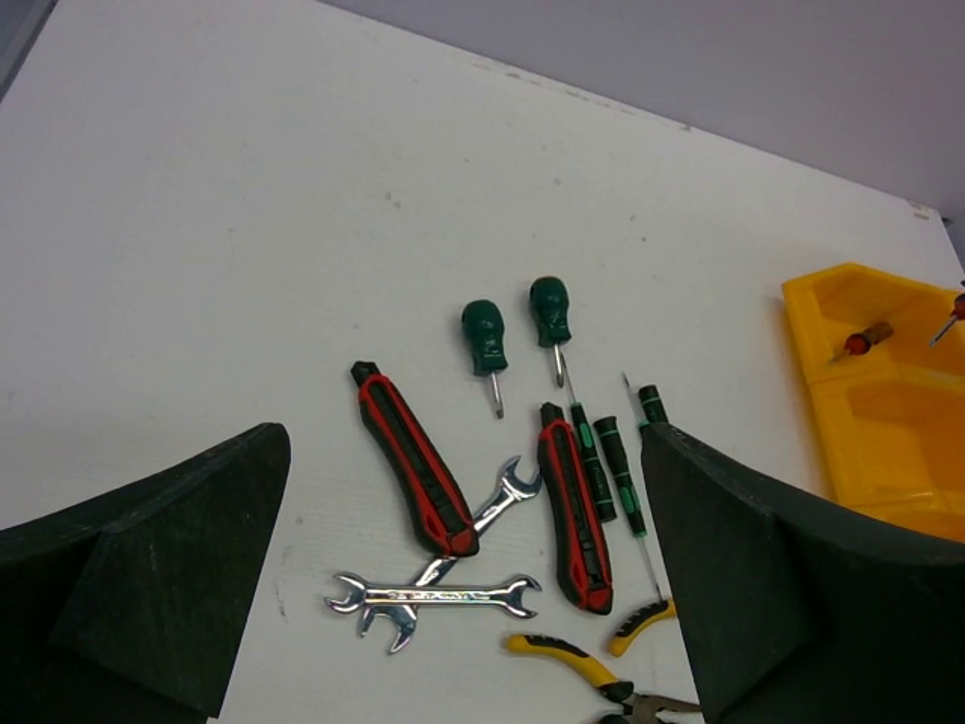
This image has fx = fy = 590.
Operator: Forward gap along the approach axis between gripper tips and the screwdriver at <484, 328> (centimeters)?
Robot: roughly 23.6 cm
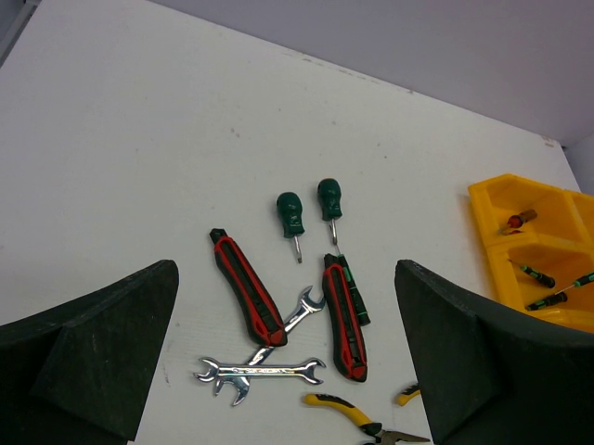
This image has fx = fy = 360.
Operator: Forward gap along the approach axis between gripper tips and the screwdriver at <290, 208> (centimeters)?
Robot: roughly 23.7 cm
